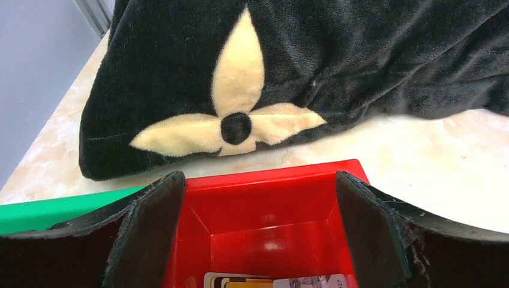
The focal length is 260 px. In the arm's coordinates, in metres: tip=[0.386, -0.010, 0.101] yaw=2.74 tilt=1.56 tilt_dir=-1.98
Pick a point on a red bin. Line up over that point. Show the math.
Red bin: pixel (270, 180)
Going straight down, the gripper lands at: (261, 191)
Offset right in the picture ≈ 0.006 m
Offset up in the picture ≈ 0.003 m
Picture right, in the arm's axes = (cos(yaw), sin(yaw)) = (cos(2.74), sin(2.74)) = (-0.920, 0.391)
Picture up, in the arm's axes = (-sin(yaw), cos(yaw)) = (-0.391, -0.920)
Move = offset right × picture right + offset up × picture up = 0.006 × (-0.920, 0.391) + 0.003 × (-0.391, -0.920) = (-0.007, 0.000) m
Goal = tip + move = (0.386, -0.010) + (-0.007, 0.000) = (0.379, -0.010) m
Distance to move = √((-0.007)² + 0.000²) = 0.007 m
Lined up before the move (within 0.02 m)? 0.007 < 0.02, so yes
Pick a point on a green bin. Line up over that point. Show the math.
Green bin: pixel (54, 207)
Going straight down, the gripper lands at: (261, 191)
Offset right in the picture ≈ -0.148 m
Offset up in the picture ≈ 0.001 m
Picture right, in the arm's axes = (cos(yaw), sin(yaw)) = (cos(2.74), sin(2.74)) = (-0.920, 0.391)
Picture up, in the arm's axes = (-sin(yaw), cos(yaw)) = (-0.391, -0.920)
Move = offset right × picture right + offset up × picture up = -0.148 × (-0.920, 0.391) + 0.001 × (-0.391, -0.920) = (0.136, -0.059) m
Goal = tip + move = (0.386, -0.010) + (0.136, -0.059) = (0.522, -0.069) m
Distance to move = √(0.136² + (-0.059)²) = 0.148 m
Lined up before the move (within 0.02 m)? 0.148 ≥ 0.02, so no
